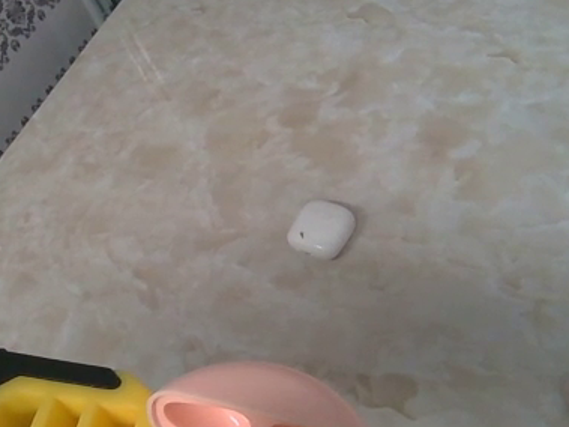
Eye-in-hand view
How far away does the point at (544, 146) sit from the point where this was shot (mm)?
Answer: Looks like 462 millimeters.
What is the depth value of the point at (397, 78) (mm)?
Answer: Approximately 552 millimeters.
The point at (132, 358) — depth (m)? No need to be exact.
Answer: About 0.45 meters from the camera.
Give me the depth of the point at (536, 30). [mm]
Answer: Roughly 538 millimeters from the viewpoint.
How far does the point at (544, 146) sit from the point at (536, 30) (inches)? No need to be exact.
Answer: Roughly 5 inches.
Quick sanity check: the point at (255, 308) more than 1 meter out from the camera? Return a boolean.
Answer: false
